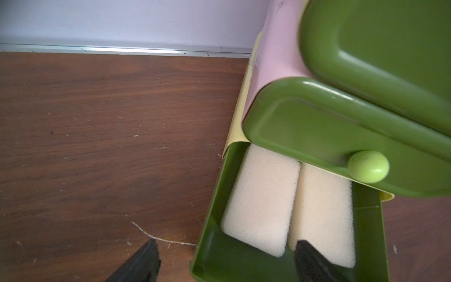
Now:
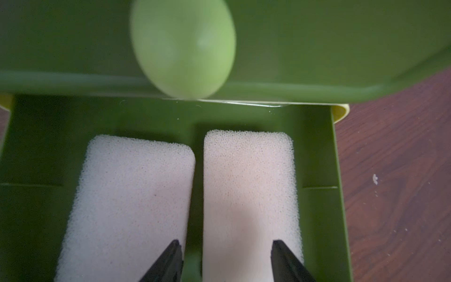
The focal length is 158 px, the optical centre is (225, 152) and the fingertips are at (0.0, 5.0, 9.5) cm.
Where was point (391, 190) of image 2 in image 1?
[406, 262]
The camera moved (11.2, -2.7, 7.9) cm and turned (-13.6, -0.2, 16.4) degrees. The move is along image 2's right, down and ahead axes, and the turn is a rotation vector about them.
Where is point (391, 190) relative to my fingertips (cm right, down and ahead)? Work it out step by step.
Same point in image 1: (406, 262)
Lens distortion: small, but non-square pixels can throw off triangulation
Estimated depth: about 17.0 cm
Right of the camera: about 18.0 cm
Down from the camera: about 3.8 cm
From the fingertips = (right, down, depth) - fingertips = (18.0, 3.8, 17.0) - (0.0, 5.0, 9.5) = (18.0, -1.2, 7.5) cm
Would closing now pinch that exact spot? no
